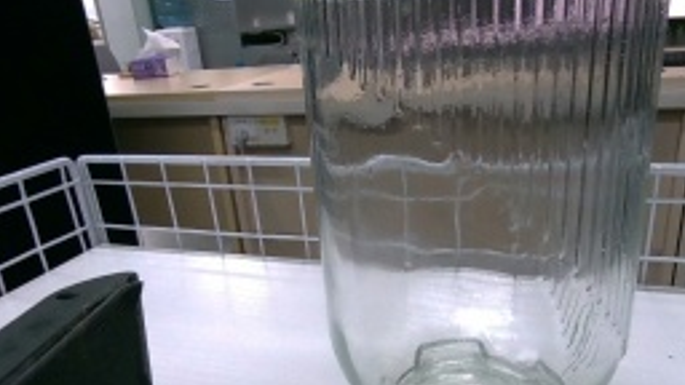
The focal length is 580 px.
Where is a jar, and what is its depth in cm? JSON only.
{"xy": [485, 223], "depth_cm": 11.9}
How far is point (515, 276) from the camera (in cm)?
12.2
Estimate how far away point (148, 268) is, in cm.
29.9
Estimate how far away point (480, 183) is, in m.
0.116
